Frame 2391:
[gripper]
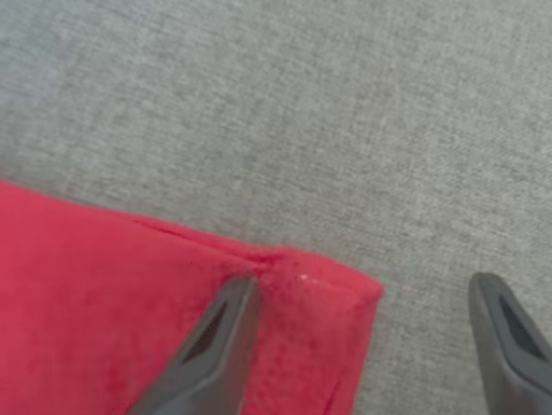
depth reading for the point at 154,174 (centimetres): 11.2
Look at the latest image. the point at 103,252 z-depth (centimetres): 11.1
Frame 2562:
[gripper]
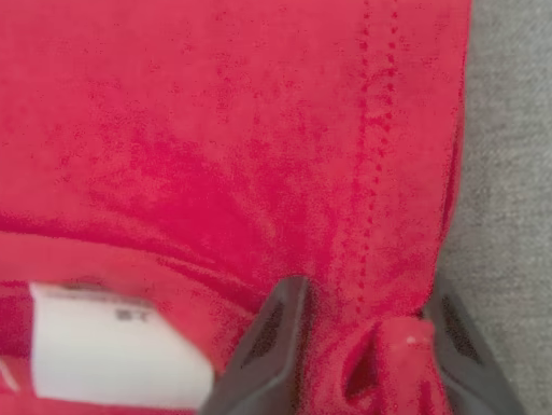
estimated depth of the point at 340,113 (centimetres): 10.7
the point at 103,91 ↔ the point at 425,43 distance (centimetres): 6.7
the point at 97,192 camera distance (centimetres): 12.0
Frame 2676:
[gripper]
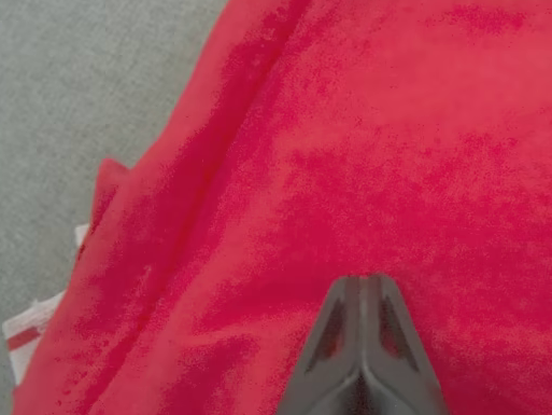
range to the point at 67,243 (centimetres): 18.2
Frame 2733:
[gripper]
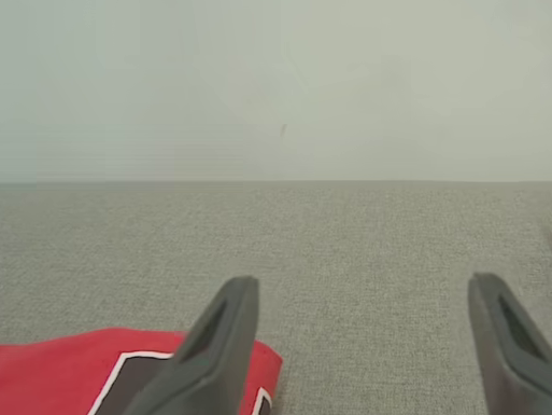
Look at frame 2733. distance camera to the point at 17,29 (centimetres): 63.8
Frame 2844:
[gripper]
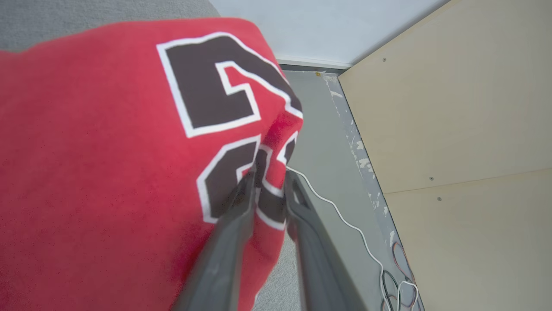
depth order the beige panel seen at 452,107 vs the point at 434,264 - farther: point at 434,264
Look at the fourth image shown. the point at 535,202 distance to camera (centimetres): 38.9
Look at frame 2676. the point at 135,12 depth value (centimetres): 23.0
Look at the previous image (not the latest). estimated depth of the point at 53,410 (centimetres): 20.1
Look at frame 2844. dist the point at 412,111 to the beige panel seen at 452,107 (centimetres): 12.5
